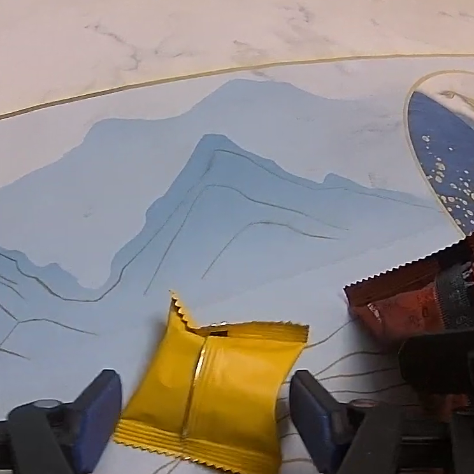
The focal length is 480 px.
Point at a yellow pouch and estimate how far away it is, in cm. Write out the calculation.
Position in the image: (202, 404)
Opposite edges: (194, 460), (226, 324)
Apparent span = sqrt((226 - 194)**2 + (460 - 324)**2) = 140 px
True span ~ 4.8 cm
Distance from the camera = focal length * true span / apparent span = 480 * 4.8 / 140 = 16.5 cm
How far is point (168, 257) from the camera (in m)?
0.201
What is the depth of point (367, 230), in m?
0.222
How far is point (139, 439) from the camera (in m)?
0.156
